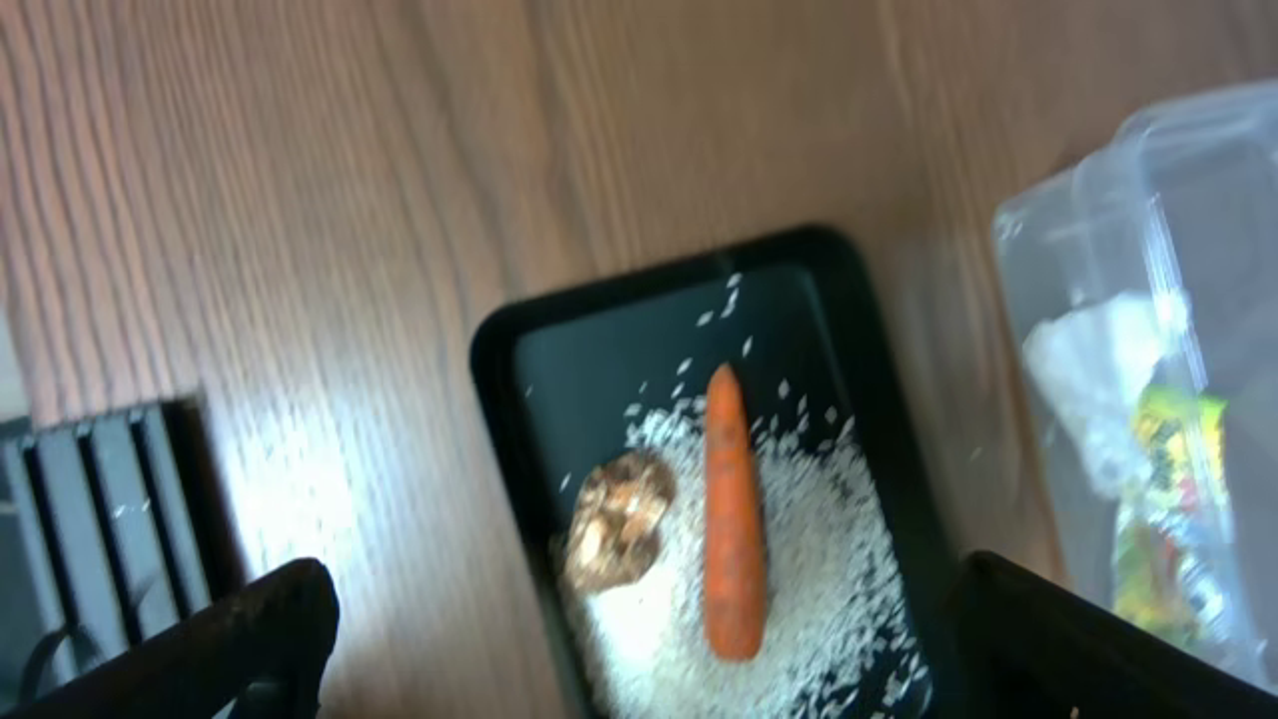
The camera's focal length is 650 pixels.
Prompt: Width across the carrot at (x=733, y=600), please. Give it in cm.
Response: I'd estimate 2.6 centimetres.

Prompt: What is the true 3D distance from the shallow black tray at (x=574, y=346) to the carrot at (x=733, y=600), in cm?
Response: Around 13.9 centimetres, point to point.

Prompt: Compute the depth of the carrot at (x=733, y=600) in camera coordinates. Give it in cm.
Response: 29.4 centimetres, roughly.

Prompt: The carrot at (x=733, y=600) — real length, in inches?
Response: My estimate is 5.1 inches.

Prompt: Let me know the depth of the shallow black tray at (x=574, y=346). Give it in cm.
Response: It's 31.6 centimetres away.

